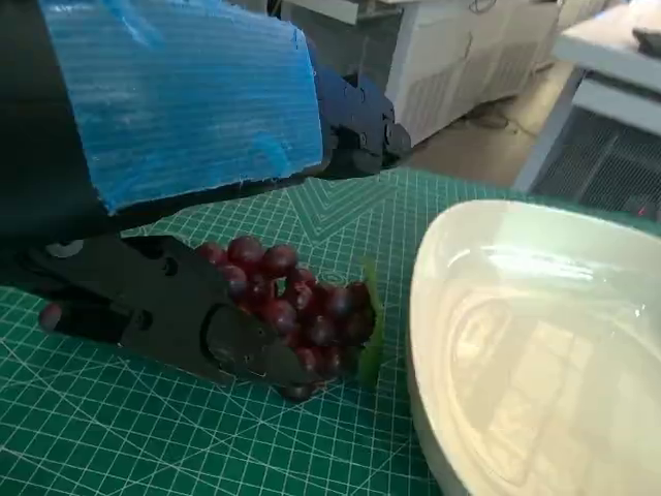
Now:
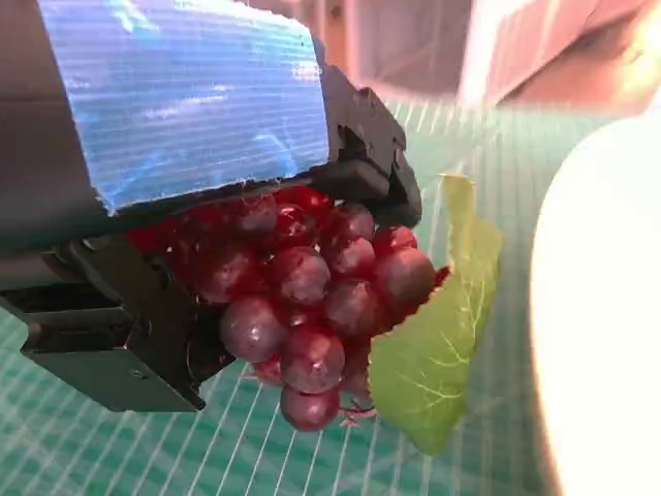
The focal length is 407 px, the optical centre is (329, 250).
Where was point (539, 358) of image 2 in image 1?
[409, 325]
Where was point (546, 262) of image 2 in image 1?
[418, 277]
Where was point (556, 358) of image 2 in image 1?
[417, 326]
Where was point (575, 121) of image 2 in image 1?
[454, 187]
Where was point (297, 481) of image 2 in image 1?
[256, 413]
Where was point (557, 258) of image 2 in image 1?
[425, 276]
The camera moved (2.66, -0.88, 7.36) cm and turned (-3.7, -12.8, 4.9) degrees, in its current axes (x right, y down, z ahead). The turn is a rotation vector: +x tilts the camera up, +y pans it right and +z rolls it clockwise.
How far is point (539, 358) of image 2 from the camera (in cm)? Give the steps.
In image 1: (409, 325)
Lens distortion: small
Without the rotation = (409, 325) rotated by (3.7, 12.8, -4.9) degrees = (514, 291)
Disparity in y = 291 - 358 = -67 px
Pixels from centre = 291 - 250 = 41 px
Depth = (focal length * move down - pixels from centre * move ahead) / disparity = (407 * (-0.88) - 41 * 7.36) / (-67) = (-358.16 - 301.76) / (-67) = -659.92 / (-67) = 9.8 cm
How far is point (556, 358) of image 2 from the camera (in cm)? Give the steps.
In image 1: (417, 326)
Lens distortion: small
Without the rotation = (417, 326) rotated by (3.7, 12.8, -4.9) degrees = (523, 292)
Disparity in y = 292 - 358 = -66 px
Pixels from centre = 292 - 250 = 42 px
Depth = (focal length * move down - pixels from centre * move ahead) / disparity = (407 * (-0.88) - 42 * 7.36) / (-66) = (-358.16 - 309.12) / (-66) = -667.28 / (-66) = 10.1 cm
